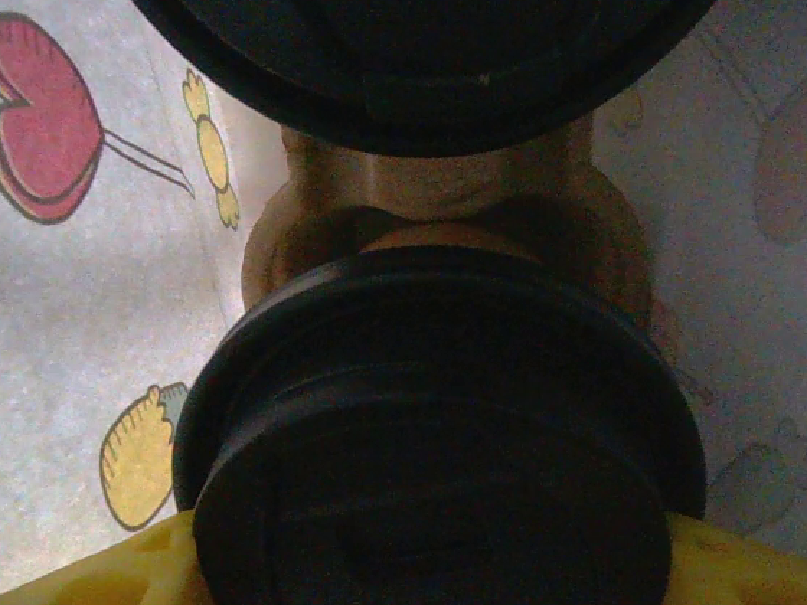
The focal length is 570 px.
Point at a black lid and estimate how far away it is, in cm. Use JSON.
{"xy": [435, 451], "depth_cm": 6.9}
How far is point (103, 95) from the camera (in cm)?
10.9
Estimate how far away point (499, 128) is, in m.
0.069
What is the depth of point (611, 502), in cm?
7.1
